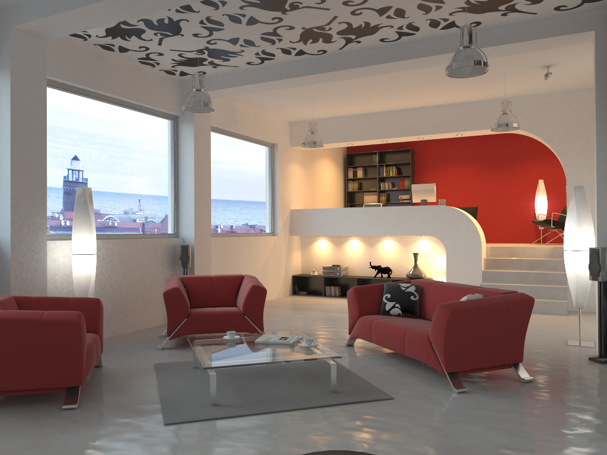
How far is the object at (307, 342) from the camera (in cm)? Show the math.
Opposite edges: (298, 343), (318, 343)
Physical size ≈ 17.8 cm
Size in pixels = 318 - 298 = 20 px
Focal length ≈ 530 px
Distance = focal length × physical size / size in pixels = 530 × 17.8 / 20 = 471.7 cm
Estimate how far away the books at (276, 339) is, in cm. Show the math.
Opposite edges: (257, 338), (299, 340)
Physical size ≈ 37.9 cm
Size in pixels = √((299 - 257)² + (340 - 338)²) = 42 px
Distance = focal length × physical size / size in pixels = 530 × 37.9 / 42 = 478.3 cm
